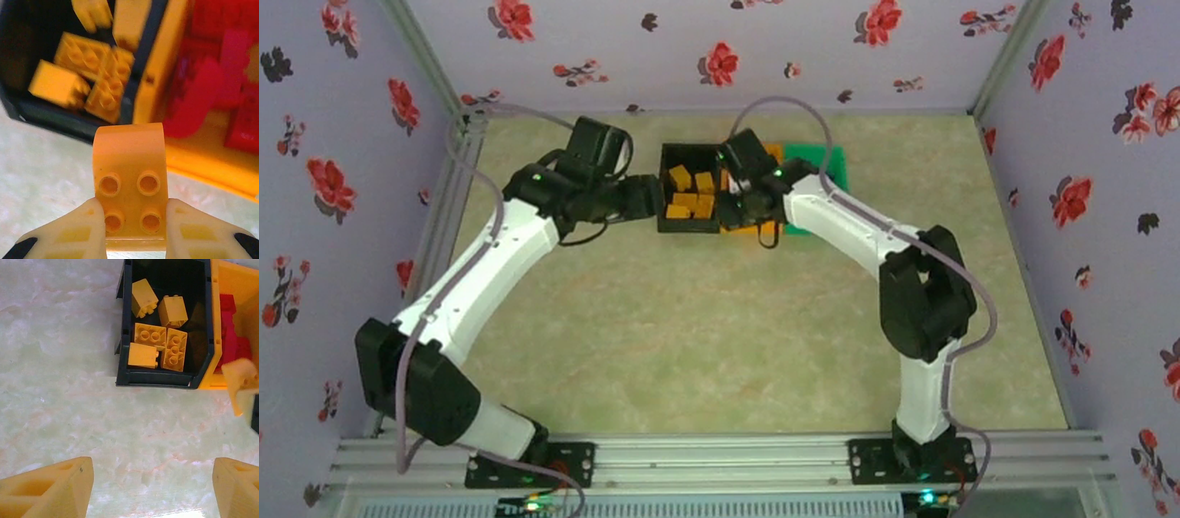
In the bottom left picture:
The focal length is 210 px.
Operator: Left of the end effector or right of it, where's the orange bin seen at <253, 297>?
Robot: right
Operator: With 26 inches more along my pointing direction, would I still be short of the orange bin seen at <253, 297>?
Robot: Nope.
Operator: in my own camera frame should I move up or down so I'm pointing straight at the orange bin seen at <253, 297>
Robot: up
